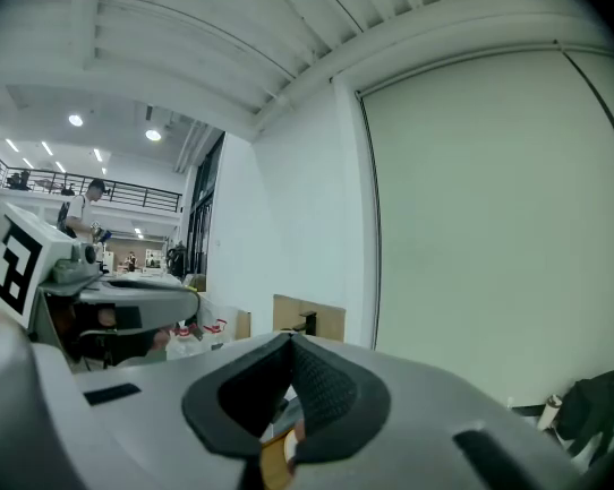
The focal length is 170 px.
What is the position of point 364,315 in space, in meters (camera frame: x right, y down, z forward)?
(0.295, 0.354, 0.813)

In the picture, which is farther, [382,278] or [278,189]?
[278,189]

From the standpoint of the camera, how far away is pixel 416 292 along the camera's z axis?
794 mm

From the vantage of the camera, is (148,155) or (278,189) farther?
(148,155)

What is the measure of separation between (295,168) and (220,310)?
1.483 metres

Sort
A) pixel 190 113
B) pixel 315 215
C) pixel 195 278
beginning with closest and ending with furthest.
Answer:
1. pixel 315 215
2. pixel 190 113
3. pixel 195 278

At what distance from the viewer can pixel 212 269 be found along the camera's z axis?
7.367ft

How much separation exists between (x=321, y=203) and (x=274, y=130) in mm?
1152

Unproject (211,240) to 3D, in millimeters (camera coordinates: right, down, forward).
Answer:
(-1505, -78, 2434)

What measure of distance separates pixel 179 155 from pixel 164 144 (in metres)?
0.705

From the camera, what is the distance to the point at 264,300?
133.9cm

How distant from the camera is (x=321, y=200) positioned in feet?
3.534

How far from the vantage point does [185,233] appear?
494.8cm

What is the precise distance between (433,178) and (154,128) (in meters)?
7.098

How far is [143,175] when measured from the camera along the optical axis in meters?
4.550

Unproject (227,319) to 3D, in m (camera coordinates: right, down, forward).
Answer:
(-0.776, 0.739, 1.474)

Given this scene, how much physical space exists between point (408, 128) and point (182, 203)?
6647mm

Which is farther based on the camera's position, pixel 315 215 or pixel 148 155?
pixel 148 155

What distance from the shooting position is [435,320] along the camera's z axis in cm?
70.8

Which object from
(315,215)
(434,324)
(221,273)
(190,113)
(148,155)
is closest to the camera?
(434,324)

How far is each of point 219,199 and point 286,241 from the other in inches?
71.49

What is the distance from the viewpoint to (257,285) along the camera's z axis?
142.7 cm

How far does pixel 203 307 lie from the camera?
6.163 feet
